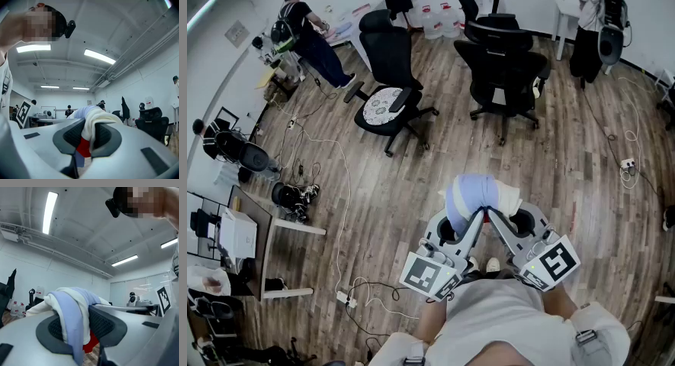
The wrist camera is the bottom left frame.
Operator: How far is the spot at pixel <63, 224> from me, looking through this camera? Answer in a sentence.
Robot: The estimated depth of the spot at pixel <63, 224> from the camera is 189.0 centimetres.
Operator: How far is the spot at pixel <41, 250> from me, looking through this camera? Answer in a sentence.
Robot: The estimated depth of the spot at pixel <41, 250> from the camera is 223.5 centimetres.
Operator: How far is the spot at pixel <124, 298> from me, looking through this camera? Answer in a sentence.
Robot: The estimated depth of the spot at pixel <124, 298> from the camera is 313.4 centimetres.
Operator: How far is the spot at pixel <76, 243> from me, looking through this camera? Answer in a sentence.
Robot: The estimated depth of the spot at pixel <76, 243> from the camera is 297.6 centimetres.
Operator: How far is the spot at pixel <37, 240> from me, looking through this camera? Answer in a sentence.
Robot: The estimated depth of the spot at pixel <37, 240> from the camera is 195.8 centimetres.
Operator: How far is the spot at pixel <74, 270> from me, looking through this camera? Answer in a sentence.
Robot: The estimated depth of the spot at pixel <74, 270> from the camera is 309.6 centimetres.
